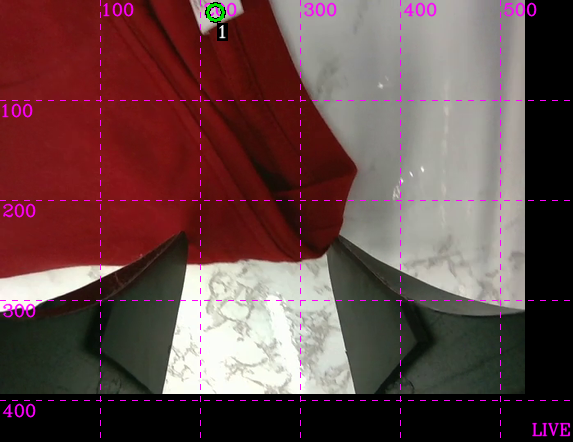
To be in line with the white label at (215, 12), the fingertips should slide 0.5 inches left.
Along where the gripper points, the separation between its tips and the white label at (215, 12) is 1.6 inches.
